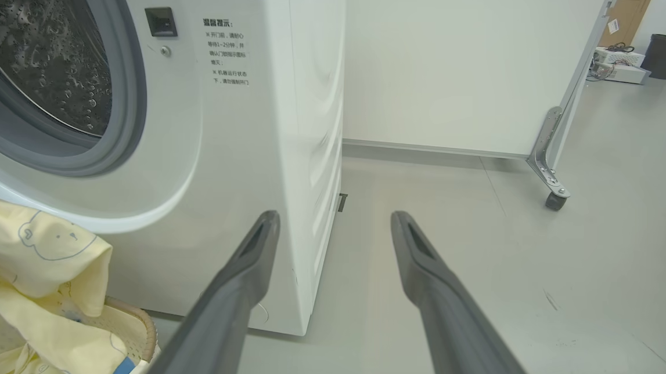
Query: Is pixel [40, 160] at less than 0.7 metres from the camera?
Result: yes
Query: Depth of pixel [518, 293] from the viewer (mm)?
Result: I'd estimate 547 millimetres.
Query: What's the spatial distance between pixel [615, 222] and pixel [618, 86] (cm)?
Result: About 177.6 centimetres, straight-line.
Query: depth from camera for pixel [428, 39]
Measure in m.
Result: The depth is 0.746 metres.
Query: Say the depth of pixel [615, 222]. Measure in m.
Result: 0.733 metres, roughly.
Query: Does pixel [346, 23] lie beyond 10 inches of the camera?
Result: yes
